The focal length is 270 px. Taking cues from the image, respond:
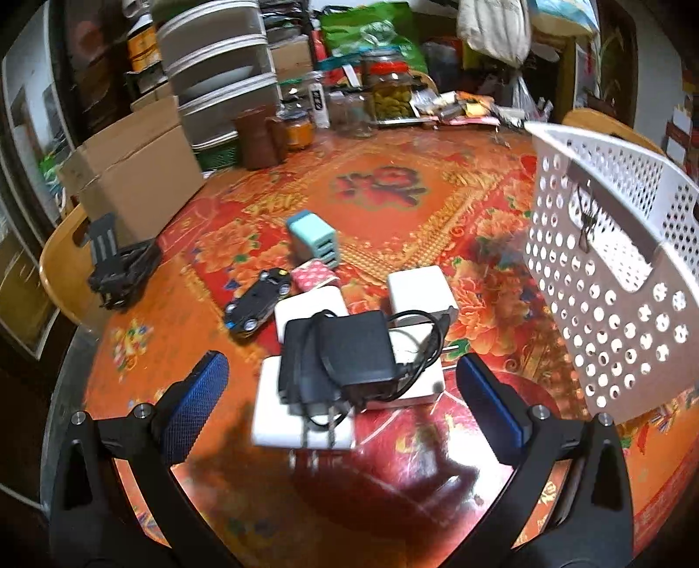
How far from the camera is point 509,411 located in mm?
63

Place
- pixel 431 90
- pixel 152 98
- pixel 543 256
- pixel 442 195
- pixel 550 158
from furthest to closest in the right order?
pixel 152 98
pixel 431 90
pixel 442 195
pixel 543 256
pixel 550 158

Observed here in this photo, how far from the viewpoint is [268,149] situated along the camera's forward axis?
0.462 m

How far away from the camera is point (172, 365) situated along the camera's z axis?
20.7 centimetres

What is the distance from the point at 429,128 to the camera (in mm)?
521

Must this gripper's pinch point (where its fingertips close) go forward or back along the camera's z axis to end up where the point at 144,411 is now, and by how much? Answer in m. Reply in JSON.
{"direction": "back", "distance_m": 0.071}

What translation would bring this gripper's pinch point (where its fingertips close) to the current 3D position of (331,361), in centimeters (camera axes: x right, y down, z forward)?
(-0.5, 0.6, -0.9)

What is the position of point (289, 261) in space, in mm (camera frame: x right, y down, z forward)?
(-56, -15, 280)

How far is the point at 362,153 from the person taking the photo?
45.6cm

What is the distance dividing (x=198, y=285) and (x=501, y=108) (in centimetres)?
80.4

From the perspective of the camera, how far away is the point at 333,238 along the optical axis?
0.229 meters

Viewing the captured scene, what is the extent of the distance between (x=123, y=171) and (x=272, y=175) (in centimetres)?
27.1

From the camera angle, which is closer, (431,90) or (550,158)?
(550,158)

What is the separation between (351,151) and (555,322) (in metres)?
0.442

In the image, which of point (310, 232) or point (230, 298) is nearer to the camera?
point (310, 232)

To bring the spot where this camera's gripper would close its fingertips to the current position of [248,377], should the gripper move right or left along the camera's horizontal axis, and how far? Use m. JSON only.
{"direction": "left", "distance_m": 0.075}

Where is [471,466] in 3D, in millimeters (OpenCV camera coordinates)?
(80, 120, 120)

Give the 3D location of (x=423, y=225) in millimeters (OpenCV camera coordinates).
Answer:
(90, -56, 286)

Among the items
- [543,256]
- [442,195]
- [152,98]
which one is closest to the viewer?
[543,256]

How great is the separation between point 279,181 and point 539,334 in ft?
1.389

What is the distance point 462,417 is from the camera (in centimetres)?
14.5

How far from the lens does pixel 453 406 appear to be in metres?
0.152

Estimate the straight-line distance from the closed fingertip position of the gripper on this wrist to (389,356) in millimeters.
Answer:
25

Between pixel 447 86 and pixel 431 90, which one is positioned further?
pixel 447 86

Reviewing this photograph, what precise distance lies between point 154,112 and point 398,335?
51.7 cm

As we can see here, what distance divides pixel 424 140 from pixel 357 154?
152 mm

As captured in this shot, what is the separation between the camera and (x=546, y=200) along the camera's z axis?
149 mm
